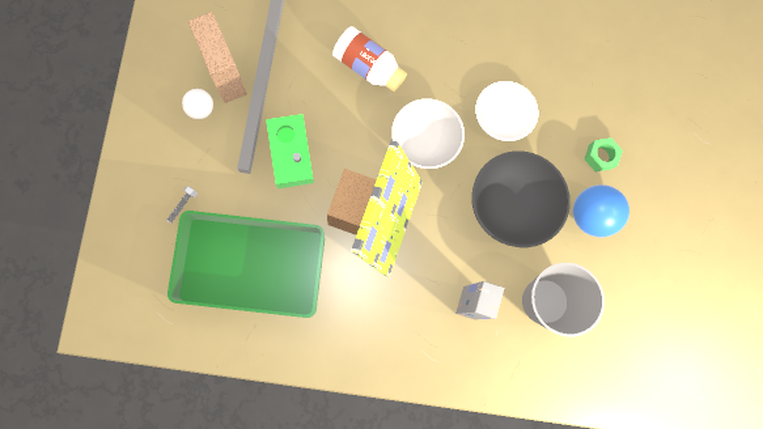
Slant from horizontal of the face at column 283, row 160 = 0°
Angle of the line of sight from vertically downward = 11°
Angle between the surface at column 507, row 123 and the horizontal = 0°
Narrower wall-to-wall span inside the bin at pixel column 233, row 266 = 11 cm
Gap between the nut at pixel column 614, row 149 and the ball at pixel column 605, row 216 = 3 cm
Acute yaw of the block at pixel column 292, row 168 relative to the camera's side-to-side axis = 80°
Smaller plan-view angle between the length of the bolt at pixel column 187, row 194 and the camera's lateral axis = 57°
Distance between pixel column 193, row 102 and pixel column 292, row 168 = 15 cm
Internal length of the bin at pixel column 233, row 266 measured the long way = 17 cm
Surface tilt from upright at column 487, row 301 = 89°
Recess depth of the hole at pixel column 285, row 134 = 1 cm
